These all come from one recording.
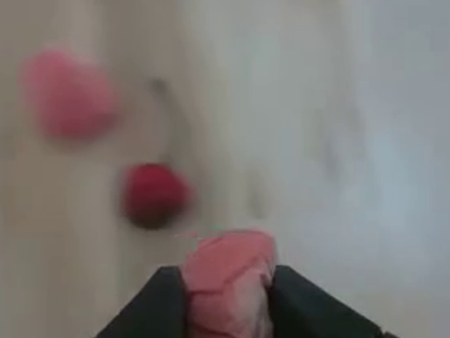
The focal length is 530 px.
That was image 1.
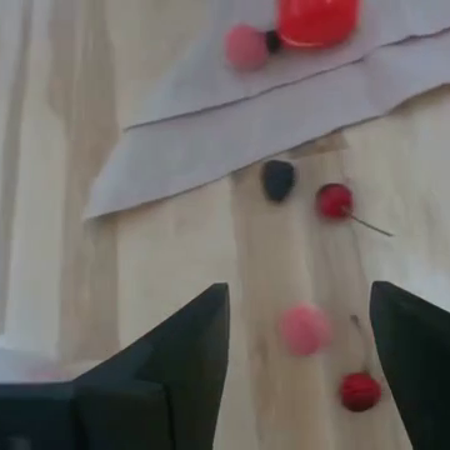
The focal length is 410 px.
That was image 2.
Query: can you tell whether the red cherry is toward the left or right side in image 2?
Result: right
